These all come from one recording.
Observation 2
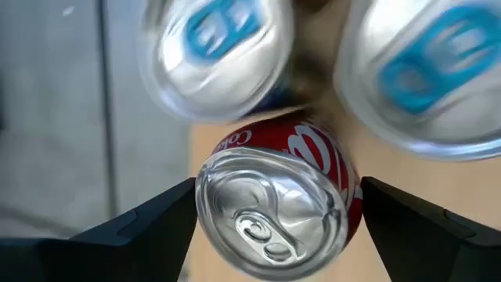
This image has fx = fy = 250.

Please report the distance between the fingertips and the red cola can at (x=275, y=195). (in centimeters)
2.4
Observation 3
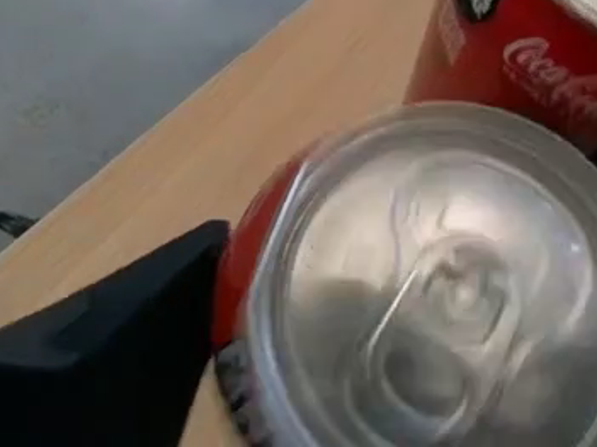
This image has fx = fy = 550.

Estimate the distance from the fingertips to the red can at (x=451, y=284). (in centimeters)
4.0
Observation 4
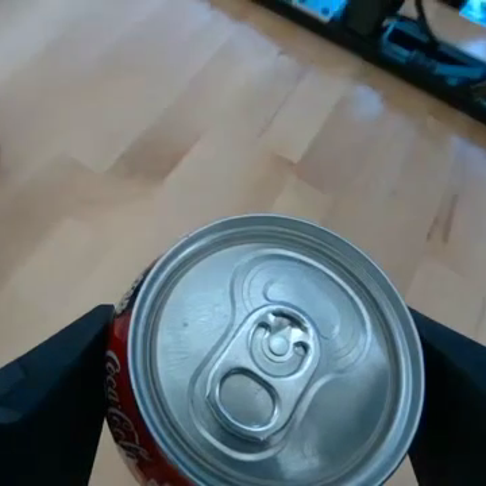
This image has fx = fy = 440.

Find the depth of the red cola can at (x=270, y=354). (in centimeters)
7.9
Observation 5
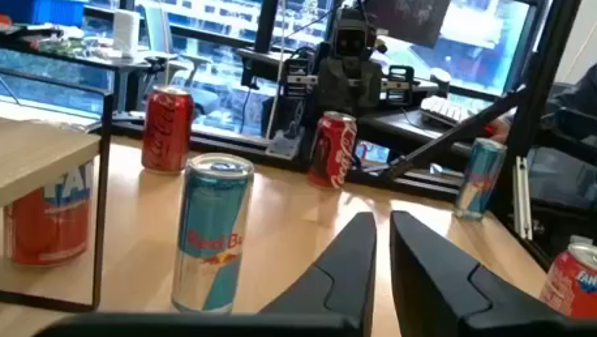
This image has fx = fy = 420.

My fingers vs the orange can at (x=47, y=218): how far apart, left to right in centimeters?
25.6 left
